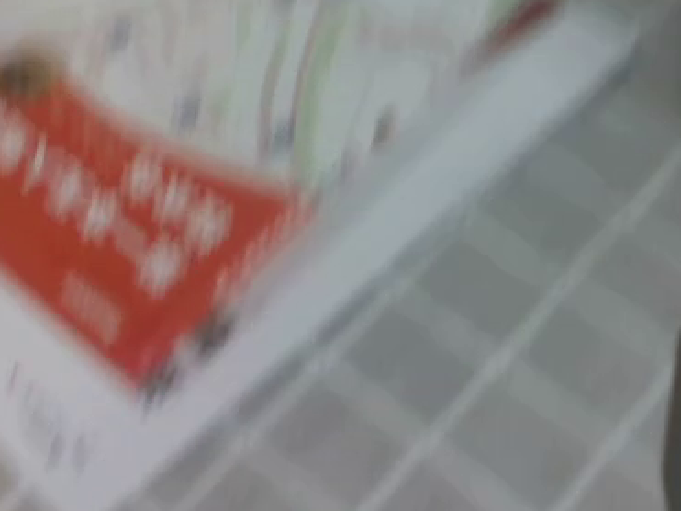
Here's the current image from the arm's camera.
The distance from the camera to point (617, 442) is three hundred sixty-five millimetres.
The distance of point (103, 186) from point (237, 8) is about ninety-six millimetres.
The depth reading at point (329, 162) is four hundred twenty-five millimetres.
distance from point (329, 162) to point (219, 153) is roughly forty-four millimetres
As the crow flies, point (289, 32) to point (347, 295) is one hundred twenty-one millimetres.
